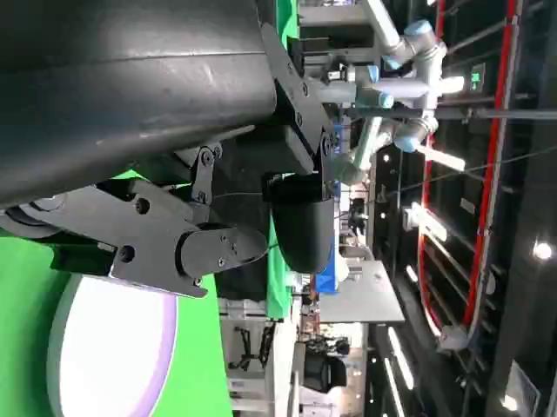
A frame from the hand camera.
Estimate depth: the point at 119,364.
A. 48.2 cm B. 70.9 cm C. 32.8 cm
C.
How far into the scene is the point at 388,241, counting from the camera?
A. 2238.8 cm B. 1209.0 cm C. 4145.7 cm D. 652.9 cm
D.
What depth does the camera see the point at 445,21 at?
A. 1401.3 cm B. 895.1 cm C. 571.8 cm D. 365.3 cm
C.
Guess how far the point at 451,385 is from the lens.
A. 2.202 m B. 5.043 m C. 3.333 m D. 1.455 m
B.
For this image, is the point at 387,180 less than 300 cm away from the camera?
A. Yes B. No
B.
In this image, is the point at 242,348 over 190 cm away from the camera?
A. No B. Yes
B.
